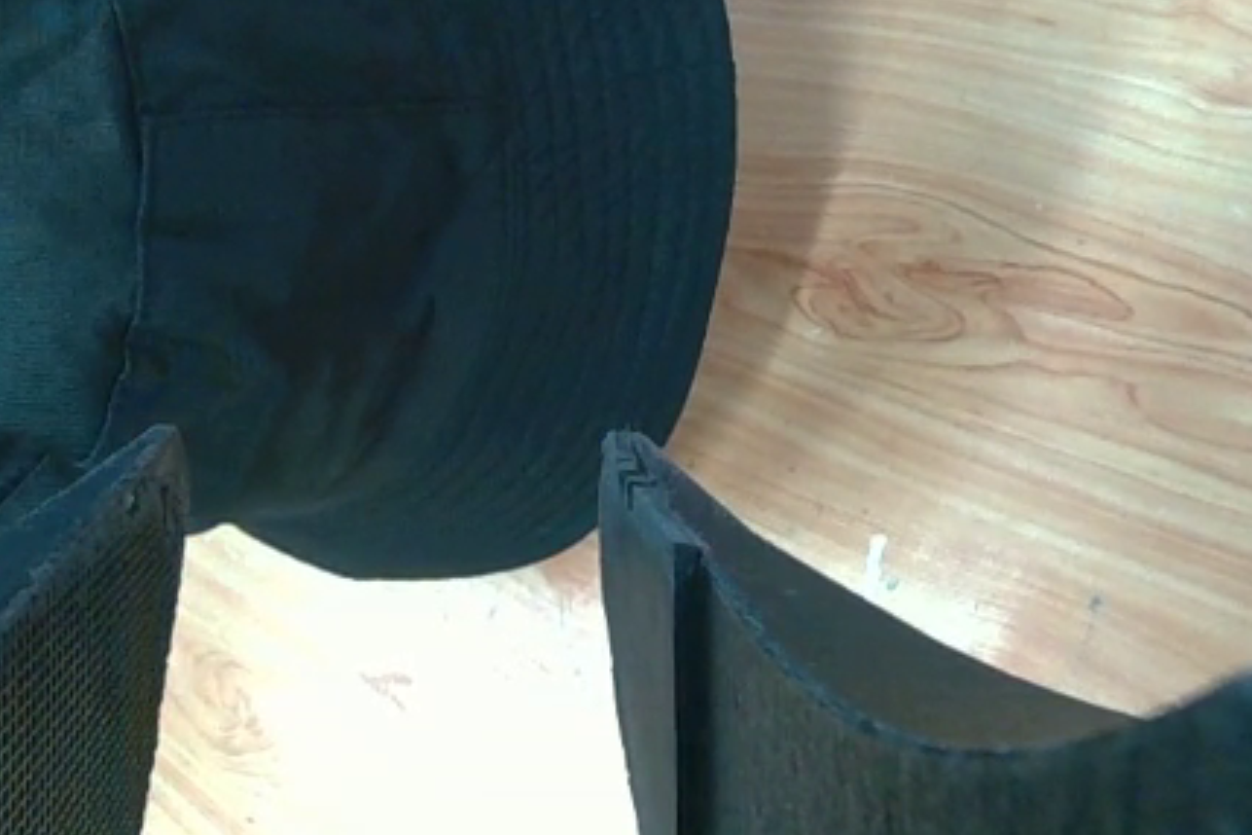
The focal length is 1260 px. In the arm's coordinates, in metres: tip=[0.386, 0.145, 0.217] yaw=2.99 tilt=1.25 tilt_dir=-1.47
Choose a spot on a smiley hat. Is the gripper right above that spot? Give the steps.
Smiley hat: pixel (383, 489)
Spot straight below the gripper: (921, 580)
Error right in the picture ≈ -0.082 m
Error up in the picture ≈ 0.017 m
Picture right, in the arm's axes = (cos(yaw), sin(yaw)) = (cos(2.99), sin(2.99)) = (-0.989, 0.151)
Picture up, in the arm's axes = (-sin(yaw), cos(yaw)) = (-0.151, -0.989)
Move = error right × picture right + error up × picture up = -0.082 × (-0.989, 0.151) + 0.017 × (-0.151, -0.989) = (0.079, -0.029) m
Target = tip + move = (0.386, 0.145) + (0.079, -0.029) = (0.465, 0.116) m
Distance to move = √(0.079² + (-0.029)²) = 0.084 m
Lined up (within 0.02 m)? 0.084 ≥ 0.02, so no
